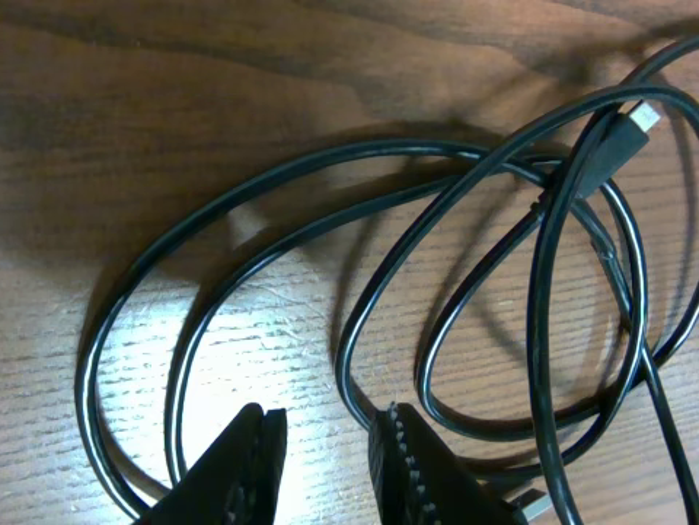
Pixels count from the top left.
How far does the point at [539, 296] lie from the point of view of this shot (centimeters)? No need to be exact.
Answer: 13
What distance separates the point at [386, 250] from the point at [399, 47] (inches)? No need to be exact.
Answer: 2
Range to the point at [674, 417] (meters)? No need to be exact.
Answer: 0.20
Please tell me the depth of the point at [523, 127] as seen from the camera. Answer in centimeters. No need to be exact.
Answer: 12
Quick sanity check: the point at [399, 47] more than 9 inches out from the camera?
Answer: nope
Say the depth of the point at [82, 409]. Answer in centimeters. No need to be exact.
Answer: 11
